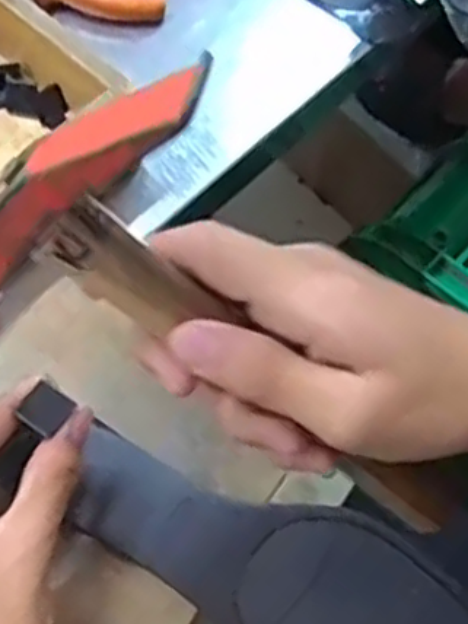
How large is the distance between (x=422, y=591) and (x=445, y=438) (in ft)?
0.550

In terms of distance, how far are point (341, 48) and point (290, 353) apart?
14.27 inches

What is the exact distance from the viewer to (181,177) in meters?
0.534

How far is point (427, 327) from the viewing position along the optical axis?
11.64 inches

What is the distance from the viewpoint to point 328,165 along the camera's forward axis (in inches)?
54.75

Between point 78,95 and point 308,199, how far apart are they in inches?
39.61

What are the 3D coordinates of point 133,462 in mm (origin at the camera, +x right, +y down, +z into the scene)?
(-46, 69, 407)

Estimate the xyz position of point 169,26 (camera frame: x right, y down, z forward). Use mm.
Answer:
(-42, -180, 588)

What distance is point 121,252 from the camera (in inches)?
11.04

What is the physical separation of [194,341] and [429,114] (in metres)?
0.976

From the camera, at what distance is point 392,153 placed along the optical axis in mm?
1253

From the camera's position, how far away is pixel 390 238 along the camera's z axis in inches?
30.59

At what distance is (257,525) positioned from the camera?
407mm

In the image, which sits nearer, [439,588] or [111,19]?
[439,588]

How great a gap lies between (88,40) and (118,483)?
1.021ft

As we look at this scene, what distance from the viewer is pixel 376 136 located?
1247 mm

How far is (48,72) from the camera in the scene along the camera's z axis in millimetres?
520

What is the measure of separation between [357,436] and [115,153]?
0.390 feet

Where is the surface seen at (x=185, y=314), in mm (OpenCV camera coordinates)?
(-16, 1, 291)
